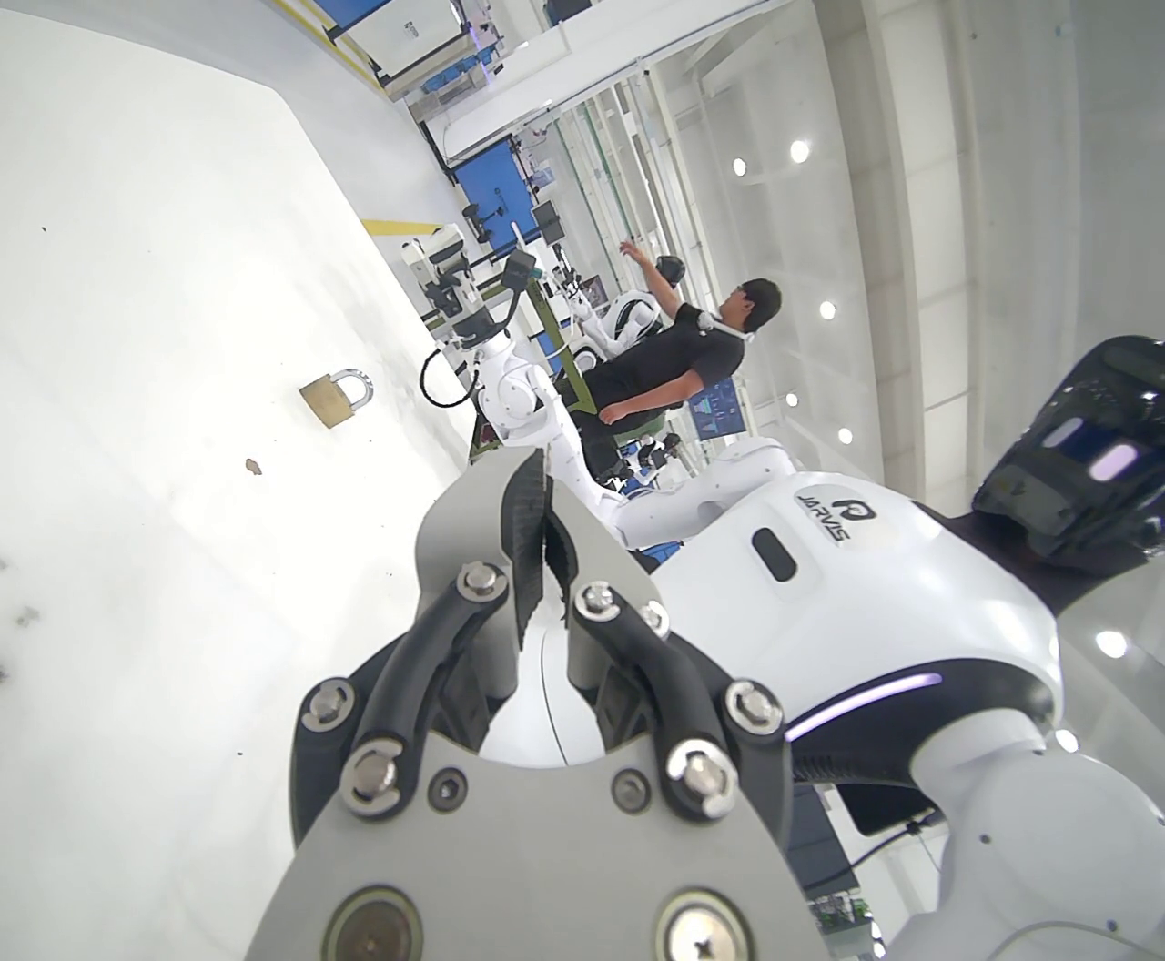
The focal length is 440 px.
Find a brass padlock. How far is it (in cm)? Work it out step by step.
Position in the image: (325, 399)
Opposite edges: (329, 375), (351, 415)
Size in pixels = √((351 - 329)² + (415 - 375)²) = 46 px
True size ≈ 4.1 cm
Depth = focal length · true size / size in pixels = 440 · 4.1 / 46 = 39.2 cm
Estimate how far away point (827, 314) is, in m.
4.554
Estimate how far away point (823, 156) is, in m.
3.658
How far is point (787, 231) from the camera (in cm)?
447.9
